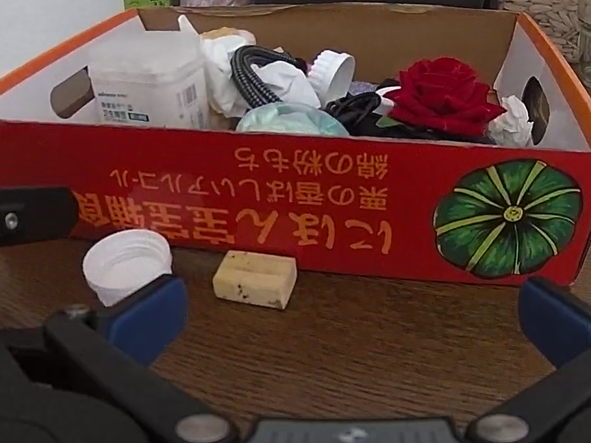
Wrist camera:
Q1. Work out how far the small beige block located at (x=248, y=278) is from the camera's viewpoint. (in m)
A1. Estimated at 0.205m.

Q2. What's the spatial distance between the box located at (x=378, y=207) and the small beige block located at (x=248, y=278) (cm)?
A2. I get 6.2cm.

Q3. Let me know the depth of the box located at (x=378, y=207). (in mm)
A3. 200mm.

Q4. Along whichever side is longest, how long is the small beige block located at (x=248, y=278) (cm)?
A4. Roughly 3.4cm at its longest.

